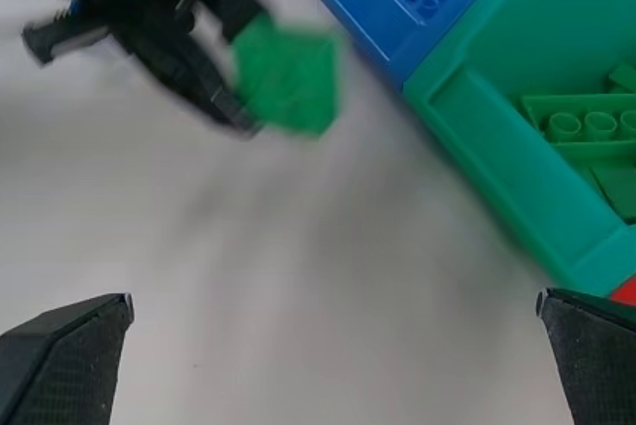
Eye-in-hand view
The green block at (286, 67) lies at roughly 20 cm from the camera.
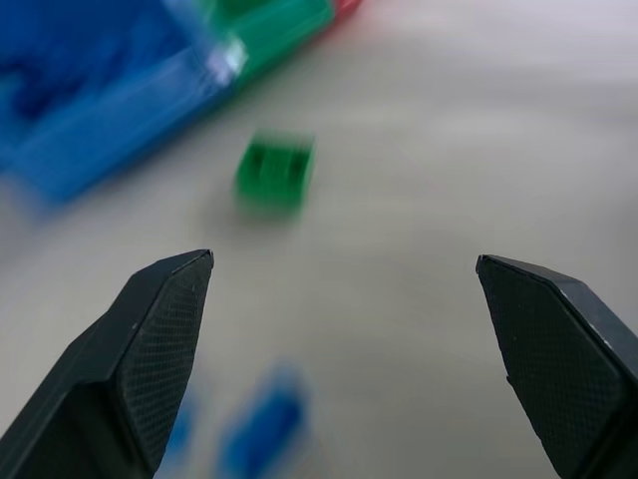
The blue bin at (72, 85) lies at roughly 24 cm from the camera.
